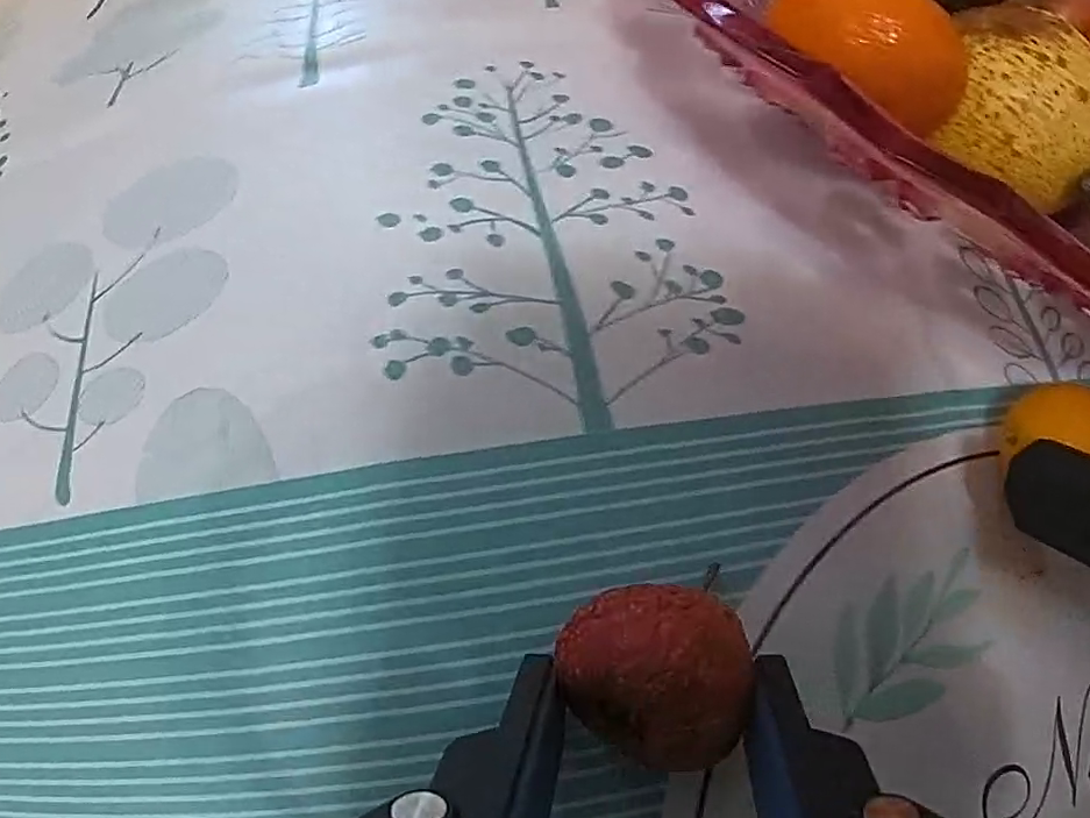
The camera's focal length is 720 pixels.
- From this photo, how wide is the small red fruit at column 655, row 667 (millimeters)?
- approximately 31 mm
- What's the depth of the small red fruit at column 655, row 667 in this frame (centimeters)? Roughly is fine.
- approximately 11 cm
